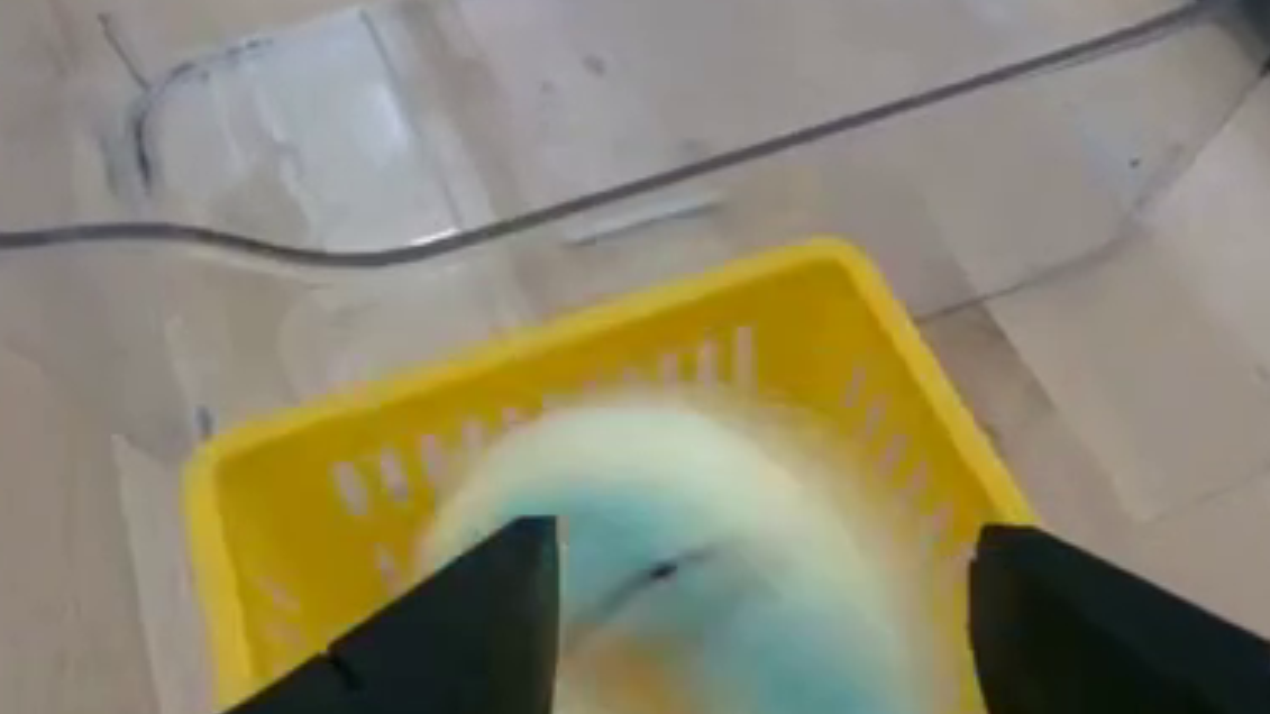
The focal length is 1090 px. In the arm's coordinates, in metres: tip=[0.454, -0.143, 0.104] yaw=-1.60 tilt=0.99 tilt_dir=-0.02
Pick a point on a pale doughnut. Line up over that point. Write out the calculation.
Pale doughnut: pixel (685, 644)
Where the gripper would land: (743, 688)
Offset right in the image ≈ -0.007 m
Offset up in the image ≈ 0.005 m
Image right, in the arm's axes = (cos(yaw), sin(yaw)) = (cos(-1.60), sin(-1.60)) = (-0.029, -1.000)
Image up, in the arm's axes = (-sin(yaw), cos(yaw)) = (1.000, -0.029)
Move = offset right × image right + offset up × image up = -0.007 × (-0.029, -1.000) + 0.005 × (1.000, -0.029) = (0.005, 0.007) m
Goal = tip + move = (0.454, -0.143) + (0.005, 0.007) = (0.459, -0.136) m
Distance to move = √(0.005² + 0.007²) = 0.009 m
Lined up before moving (within 0.02 m)? 0.009 < 0.02, so yes
